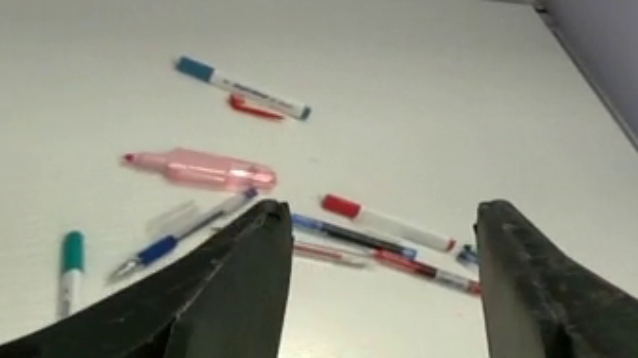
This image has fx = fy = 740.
Operator: How far apart sideways are the gripper tips and the blue pen located at (163, 245), and in what direction? Round it.
Robot: left 6 inches
Operator: Is the pink highlighter found on the right side of the jaws from the camera's view?
Robot: nope
Operator: Along the line the hand is pointing, how far ahead of the fingertips does the blue pen located at (163, 245) lie? Round it.
Robot: 7 inches
Operator: How far away along the pointing direction is the pink highlighter from the gripper fingertips? Round it.
Robot: 10 inches
